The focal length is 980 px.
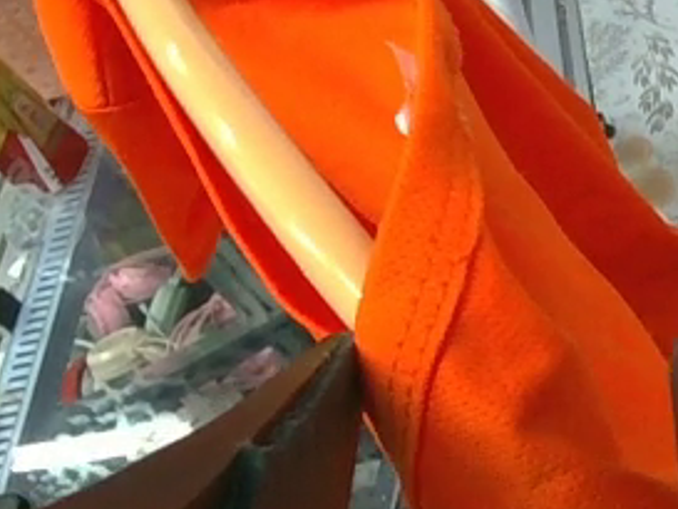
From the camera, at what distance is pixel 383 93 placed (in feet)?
0.602

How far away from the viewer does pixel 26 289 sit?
89.4 centimetres

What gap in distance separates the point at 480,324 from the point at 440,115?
0.033m

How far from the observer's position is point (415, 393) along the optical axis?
0.138 metres

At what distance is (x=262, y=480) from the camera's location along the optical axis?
0.322 feet

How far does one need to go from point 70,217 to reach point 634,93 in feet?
1.680

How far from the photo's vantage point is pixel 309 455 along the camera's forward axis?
0.118 m

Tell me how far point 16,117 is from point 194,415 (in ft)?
1.106

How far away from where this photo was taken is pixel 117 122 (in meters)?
0.282

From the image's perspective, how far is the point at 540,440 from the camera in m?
0.137

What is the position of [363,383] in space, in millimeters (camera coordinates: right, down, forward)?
(4, 19, 143)

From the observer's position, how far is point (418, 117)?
5.82 inches

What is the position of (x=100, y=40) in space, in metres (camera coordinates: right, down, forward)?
(-0.060, -0.055, 0.263)

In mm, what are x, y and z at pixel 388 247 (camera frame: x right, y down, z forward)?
(7, -1, 140)

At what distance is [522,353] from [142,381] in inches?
26.06

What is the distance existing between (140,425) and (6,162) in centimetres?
31.0

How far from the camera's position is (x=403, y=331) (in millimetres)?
138
